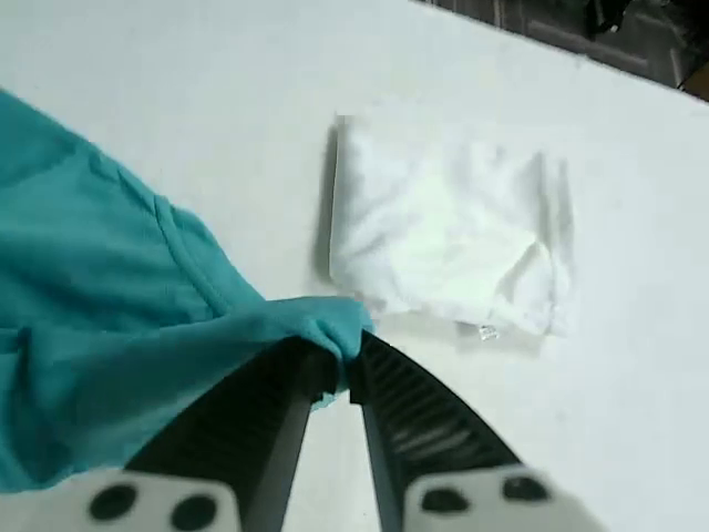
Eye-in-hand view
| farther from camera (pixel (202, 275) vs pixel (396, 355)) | Pixel (202, 275). |
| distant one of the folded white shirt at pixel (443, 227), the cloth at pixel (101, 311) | The folded white shirt. |
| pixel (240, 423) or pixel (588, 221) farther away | Pixel (588, 221). |
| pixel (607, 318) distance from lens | 34.1 cm. |
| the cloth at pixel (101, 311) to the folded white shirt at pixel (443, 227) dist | 19.1 cm. |
